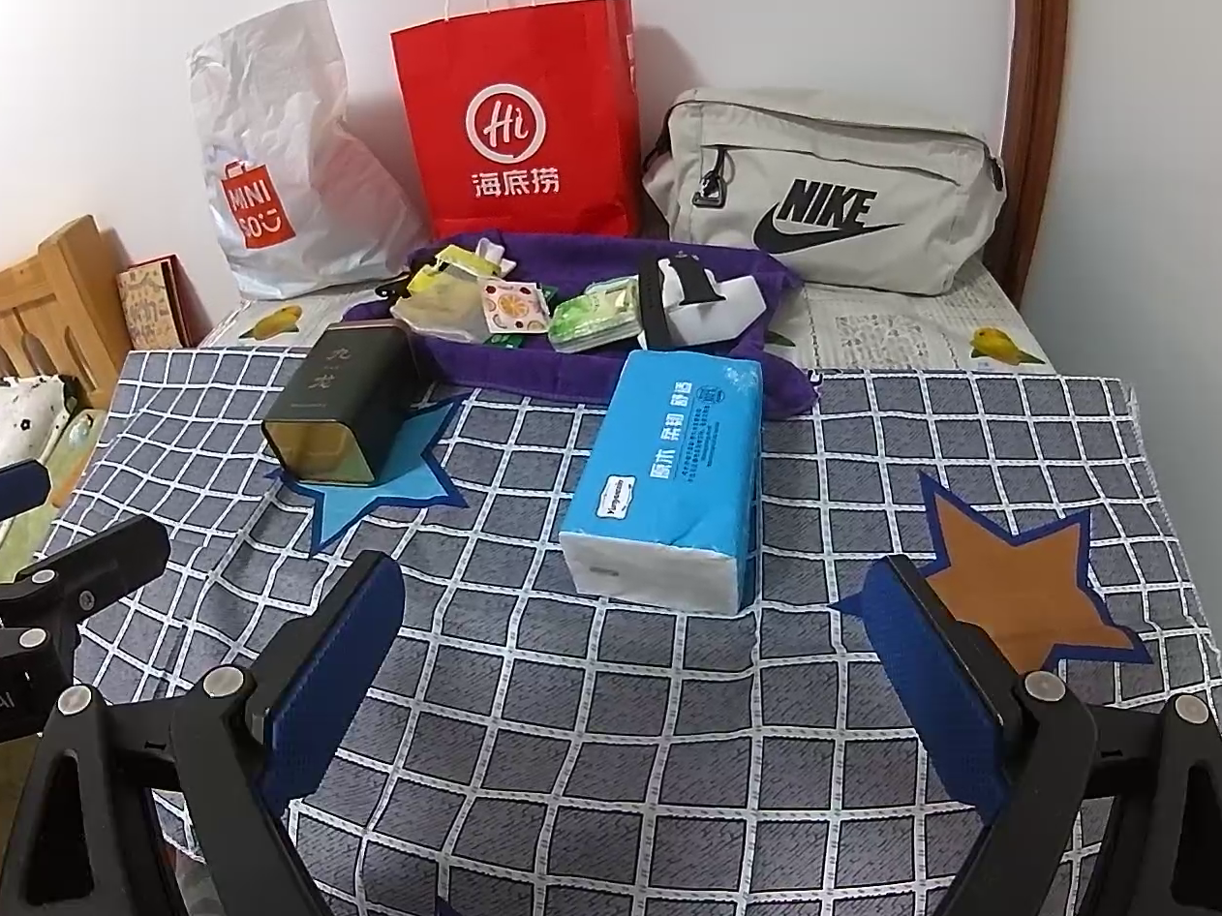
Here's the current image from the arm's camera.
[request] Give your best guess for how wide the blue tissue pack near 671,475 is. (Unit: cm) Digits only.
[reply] 9
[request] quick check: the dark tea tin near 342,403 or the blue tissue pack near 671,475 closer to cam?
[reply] blue tissue pack
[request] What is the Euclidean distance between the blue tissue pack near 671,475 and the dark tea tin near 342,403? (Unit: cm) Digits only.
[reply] 22
